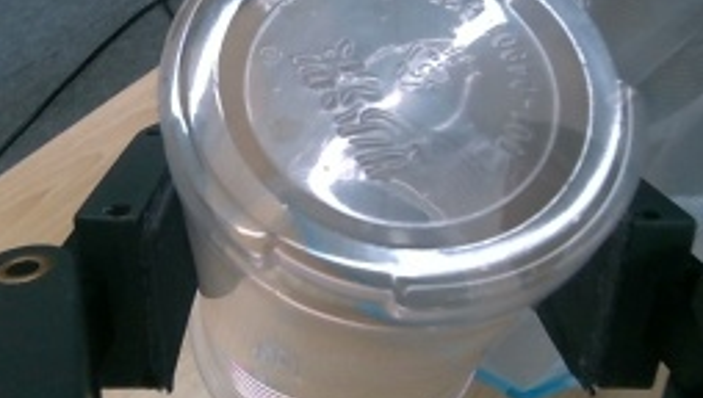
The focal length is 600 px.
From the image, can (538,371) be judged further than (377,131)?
Yes

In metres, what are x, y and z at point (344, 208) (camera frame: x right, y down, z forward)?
(-0.001, 0.001, 0.077)

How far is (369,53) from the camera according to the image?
8.6 centimetres

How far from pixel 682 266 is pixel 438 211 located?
0.04m

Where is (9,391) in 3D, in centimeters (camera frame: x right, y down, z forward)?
(-3.3, 1.8, 5.6)

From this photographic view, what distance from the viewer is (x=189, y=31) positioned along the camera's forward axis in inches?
3.25

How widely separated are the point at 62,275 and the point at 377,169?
4.2 cm

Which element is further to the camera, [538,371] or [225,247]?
[538,371]

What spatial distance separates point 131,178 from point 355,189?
3.4 cm

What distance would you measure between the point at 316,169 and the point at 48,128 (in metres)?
1.32

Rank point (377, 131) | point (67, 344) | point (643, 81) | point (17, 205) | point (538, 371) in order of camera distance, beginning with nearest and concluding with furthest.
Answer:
point (67, 344)
point (377, 131)
point (538, 371)
point (643, 81)
point (17, 205)

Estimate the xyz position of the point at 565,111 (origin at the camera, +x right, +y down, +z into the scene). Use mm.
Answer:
(29, -12, 84)

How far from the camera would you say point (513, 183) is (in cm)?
8.0

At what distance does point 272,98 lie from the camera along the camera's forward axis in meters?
0.08

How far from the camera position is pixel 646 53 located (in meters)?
0.36

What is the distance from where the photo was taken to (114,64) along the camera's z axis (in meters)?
1.31

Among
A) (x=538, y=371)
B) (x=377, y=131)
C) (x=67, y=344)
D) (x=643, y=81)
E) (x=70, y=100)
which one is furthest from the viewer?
(x=70, y=100)

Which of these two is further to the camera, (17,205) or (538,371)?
(17,205)

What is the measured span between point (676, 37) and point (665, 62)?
1.7 cm

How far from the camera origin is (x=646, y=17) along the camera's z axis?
34.8cm

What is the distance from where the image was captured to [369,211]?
7.7 cm

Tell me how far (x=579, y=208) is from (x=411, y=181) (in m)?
0.02

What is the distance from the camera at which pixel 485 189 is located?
80mm
